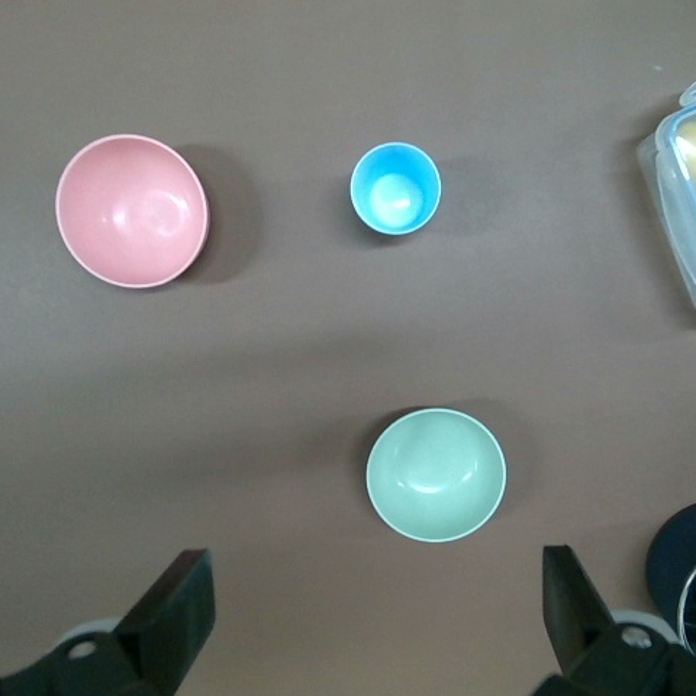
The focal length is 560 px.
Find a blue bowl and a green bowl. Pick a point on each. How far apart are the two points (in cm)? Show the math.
Blue bowl: pixel (395, 187), depth ≈ 54.0 cm
Green bowl: pixel (437, 470), depth ≈ 58.7 cm
Offset in the image plane ≈ 28.5 cm
Depth offset = 58.7 - 54.0 = 4.7 cm
Distance = sqrt(offset in the image plane^2 + depth offset^2) = sqrt(28.5^2 + 4.7^2) = 28.9 cm
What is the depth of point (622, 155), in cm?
54.7
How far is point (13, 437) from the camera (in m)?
0.577
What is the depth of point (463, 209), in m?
0.553
